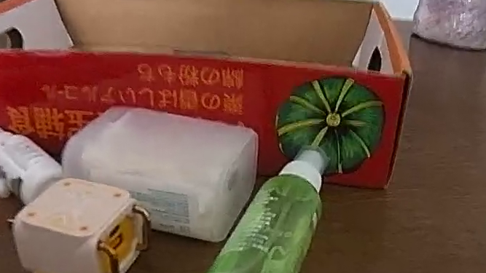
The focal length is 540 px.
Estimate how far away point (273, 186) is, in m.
0.253
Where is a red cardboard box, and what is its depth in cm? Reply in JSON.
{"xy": [166, 102], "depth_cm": 30.0}
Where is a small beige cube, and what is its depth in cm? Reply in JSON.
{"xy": [79, 239], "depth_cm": 20.8}
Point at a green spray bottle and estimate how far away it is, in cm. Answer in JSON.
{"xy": [261, 243], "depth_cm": 21.5}
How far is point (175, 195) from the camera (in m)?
0.249
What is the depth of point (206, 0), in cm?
49.4
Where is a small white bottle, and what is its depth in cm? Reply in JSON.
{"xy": [17, 167], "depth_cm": 26.9}
